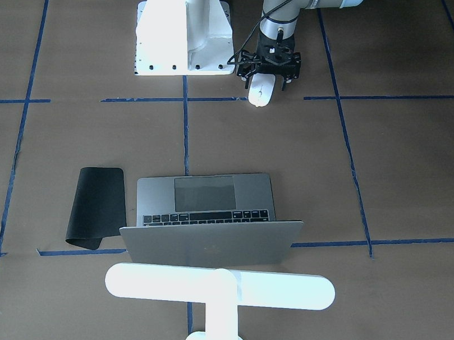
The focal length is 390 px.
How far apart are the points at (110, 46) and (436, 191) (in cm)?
92.0
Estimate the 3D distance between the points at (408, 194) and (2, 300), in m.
0.919
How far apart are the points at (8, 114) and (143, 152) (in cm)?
35.6
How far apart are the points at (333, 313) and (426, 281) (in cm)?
22.1
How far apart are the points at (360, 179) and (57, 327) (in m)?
0.739
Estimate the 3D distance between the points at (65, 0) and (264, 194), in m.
0.826
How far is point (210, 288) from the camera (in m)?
0.464
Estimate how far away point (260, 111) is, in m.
1.001
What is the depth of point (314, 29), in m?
1.124
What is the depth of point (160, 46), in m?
1.051
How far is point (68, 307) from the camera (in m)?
0.778
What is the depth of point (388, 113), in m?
1.012
